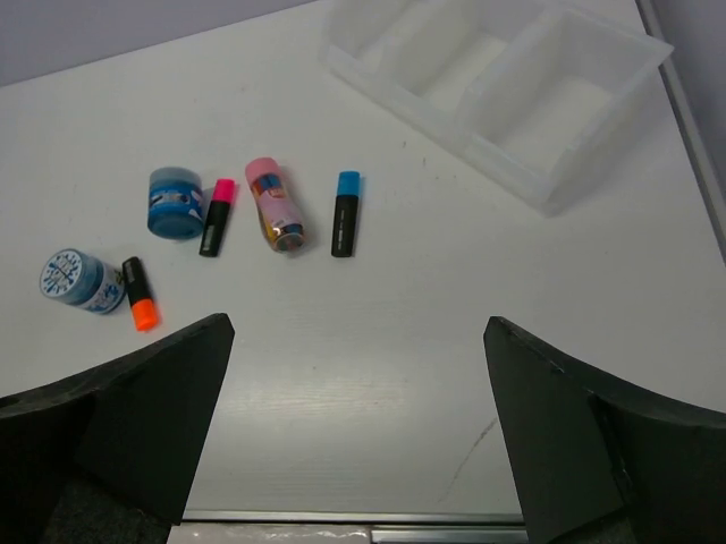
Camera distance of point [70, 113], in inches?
The depth is 29.0 inches.
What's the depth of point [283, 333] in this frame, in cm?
Maybe 49.2 centimeters.
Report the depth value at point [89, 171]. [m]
Looks like 0.671 meters.
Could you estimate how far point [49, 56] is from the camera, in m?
About 0.767 meters.
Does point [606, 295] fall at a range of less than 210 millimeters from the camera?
No
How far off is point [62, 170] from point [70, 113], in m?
Around 0.118 meters.
